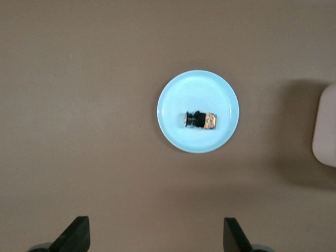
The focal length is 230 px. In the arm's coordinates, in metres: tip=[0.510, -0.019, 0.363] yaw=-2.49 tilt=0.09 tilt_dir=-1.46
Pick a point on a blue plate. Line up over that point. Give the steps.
Blue plate: at (180, 94)
Where the gripper would land: (159, 169)
Offset right in the picture ≈ 0.052 m
Offset up in the picture ≈ 0.173 m
Picture right, in the arm's axes = (cos(yaw), sin(yaw)) = (cos(-2.49), sin(-2.49)) = (-0.795, -0.606)
Picture up, in the arm's axes = (-sin(yaw), cos(yaw)) = (0.606, -0.795)
Move = offset right * picture right + offset up * picture up = 0.052 * (-0.795, -0.606) + 0.173 * (0.606, -0.795) = (0.063, -0.169) m
New position = tip + move = (0.510, -0.019) + (0.063, -0.169) = (0.573, -0.188) m
Distance to move = sqrt(0.063^2 + (-0.169)^2) = 0.180 m
Already lined up (within 0.02 m)? 0.180 >= 0.02, so no
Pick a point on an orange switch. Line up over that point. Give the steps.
Orange switch: at (201, 120)
Where the gripper would land: (159, 169)
Offset right in the picture ≈ 0.095 m
Offset up in the picture ≈ 0.108 m
Picture right, in the arm's axes = (cos(yaw), sin(yaw)) = (cos(-2.49), sin(-2.49)) = (-0.795, -0.606)
Picture up, in the arm's axes = (-sin(yaw), cos(yaw)) = (0.606, -0.795)
Move = offset right * picture right + offset up * picture up = 0.095 * (-0.795, -0.606) + 0.108 * (0.606, -0.795) = (-0.010, -0.143) m
New position = tip + move = (0.510, -0.019) + (-0.010, -0.143) = (0.500, -0.162) m
Distance to move = sqrt((-0.010)^2 + (-0.143)^2) = 0.143 m
Already lined up (within 0.02 m)? 0.143 >= 0.02, so no
